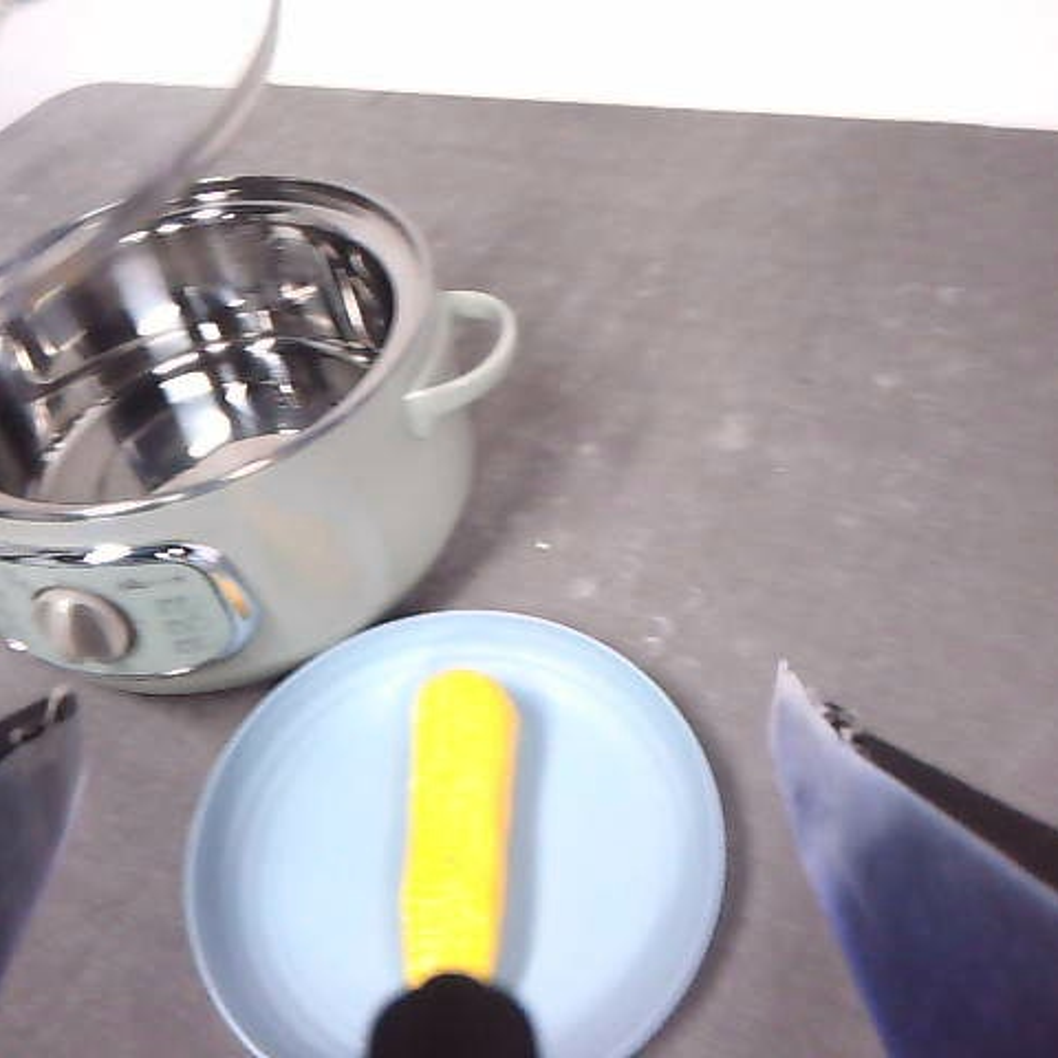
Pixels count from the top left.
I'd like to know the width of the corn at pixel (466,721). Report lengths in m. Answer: 0.036 metres
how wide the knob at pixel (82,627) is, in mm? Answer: 39 millimetres
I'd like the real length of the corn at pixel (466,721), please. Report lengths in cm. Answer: 11.1 centimetres
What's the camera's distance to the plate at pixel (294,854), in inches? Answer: 15.5 inches
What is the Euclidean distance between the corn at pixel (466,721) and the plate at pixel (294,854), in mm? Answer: 88 millimetres
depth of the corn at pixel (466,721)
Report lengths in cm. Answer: 38.3 centimetres
